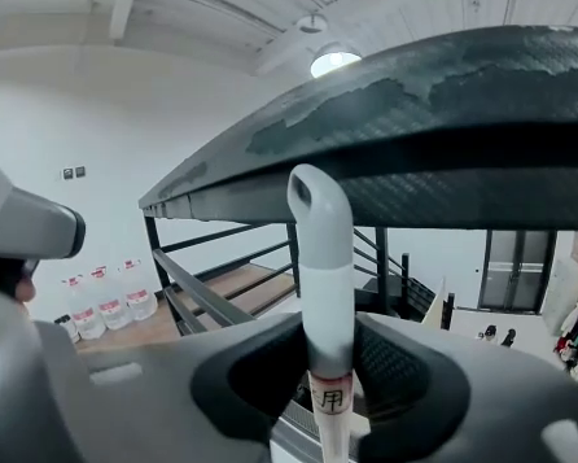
Straight-line distance, the surface at column 481, row 273 to the surface at column 401, row 267: two hundred fifty-eight centimetres.
The direct distance between the surface at column 211, row 138 and the surface at column 178, row 135 works out to thirty-nine centimetres.
In camera coordinates, the surface at column 401, row 267 has a depth of three hundred fifty-five centimetres.
Looking at the surface at column 377, row 48 and the surface at column 481, row 273, what sits nearer the lens is the surface at column 377, row 48.
The surface at column 309, row 61 and the surface at column 427, row 250 sit about five hundred six centimetres from each other.
